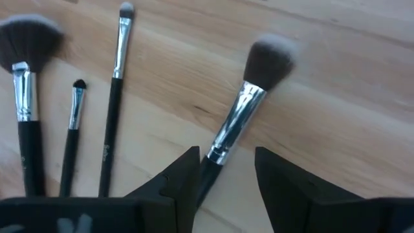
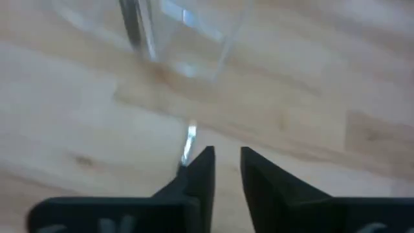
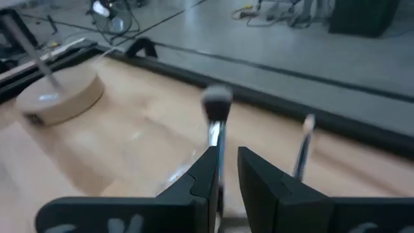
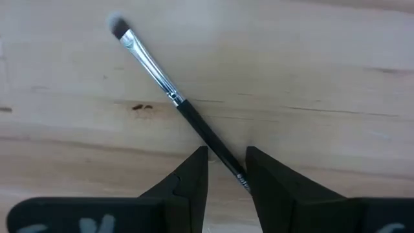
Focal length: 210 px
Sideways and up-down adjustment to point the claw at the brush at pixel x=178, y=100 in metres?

0.025 m to the left and 0.027 m up.

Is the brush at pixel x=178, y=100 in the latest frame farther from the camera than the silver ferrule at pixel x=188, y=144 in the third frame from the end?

No.

